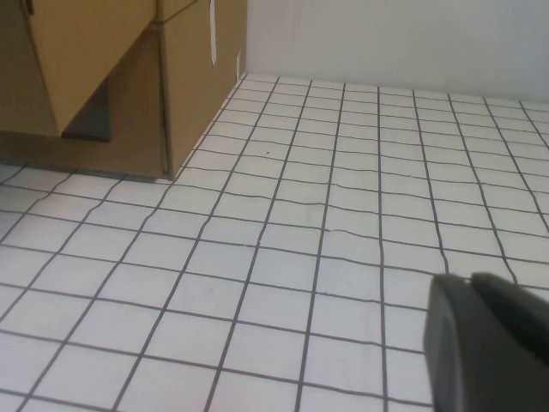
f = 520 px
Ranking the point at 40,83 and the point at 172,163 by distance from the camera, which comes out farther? point at 172,163
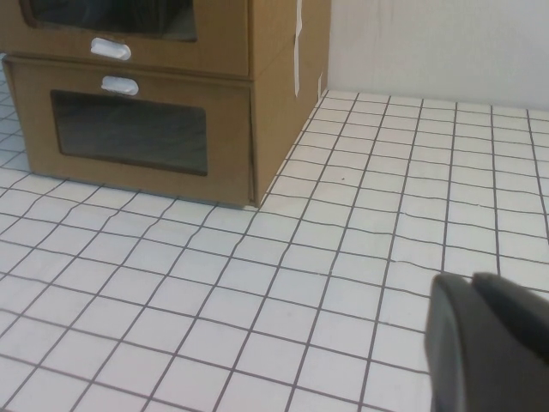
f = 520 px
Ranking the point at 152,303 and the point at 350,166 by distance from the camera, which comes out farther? point at 350,166
